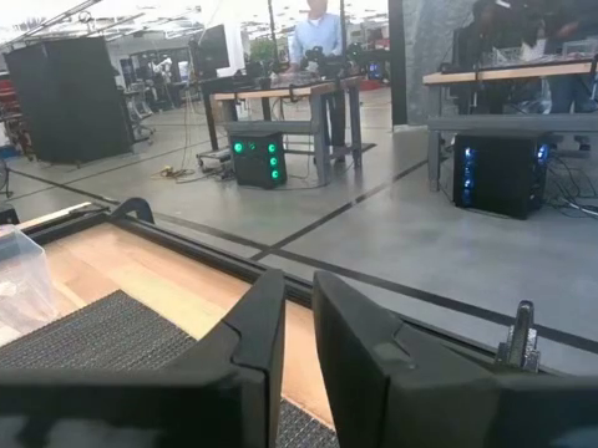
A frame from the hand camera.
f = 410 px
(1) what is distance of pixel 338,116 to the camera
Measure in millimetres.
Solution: About 3725 mm
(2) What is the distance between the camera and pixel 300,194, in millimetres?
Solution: About 3338 mm
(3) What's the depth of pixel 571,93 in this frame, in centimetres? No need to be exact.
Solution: About 277 cm
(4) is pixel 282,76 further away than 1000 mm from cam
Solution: Yes
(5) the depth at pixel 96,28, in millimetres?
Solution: About 4088 mm
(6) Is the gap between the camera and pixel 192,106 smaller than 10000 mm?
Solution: Yes
